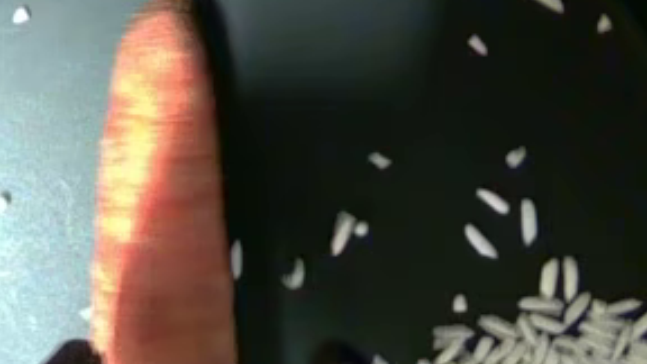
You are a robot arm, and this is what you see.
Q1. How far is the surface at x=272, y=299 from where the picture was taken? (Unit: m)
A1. approximately 0.128 m

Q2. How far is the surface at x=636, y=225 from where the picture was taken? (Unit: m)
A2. approximately 0.135 m

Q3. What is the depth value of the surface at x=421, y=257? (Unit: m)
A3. approximately 0.130 m

